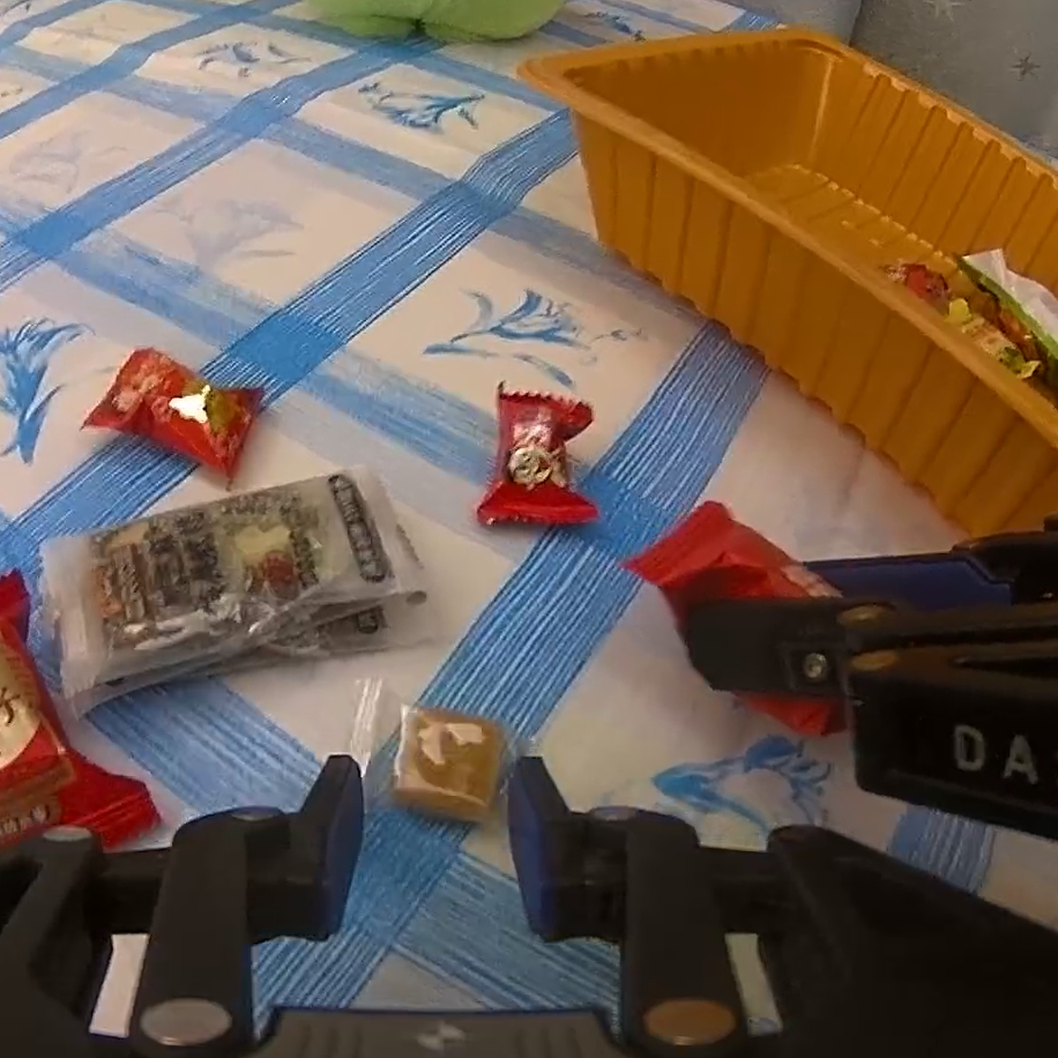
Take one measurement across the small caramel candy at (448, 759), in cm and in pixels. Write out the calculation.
Actual span ≈ 2.2 cm
Edges: (439, 817), (457, 713)
Span in the image = √((457 − 439)² + (817 − 713)²) = 106 px
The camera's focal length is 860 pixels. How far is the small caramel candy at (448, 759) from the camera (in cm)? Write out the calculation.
Distance = focal length × actual span / span in the image = 860 × 2.2 / 106 = 17.8 cm
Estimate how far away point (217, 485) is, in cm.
22.9
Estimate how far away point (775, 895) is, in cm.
8.6
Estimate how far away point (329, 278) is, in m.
0.286
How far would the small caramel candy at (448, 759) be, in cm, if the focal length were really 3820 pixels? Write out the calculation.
Distance = focal length × actual span / span in the image = 3820 × 2.2 / 106 = 79.3 cm
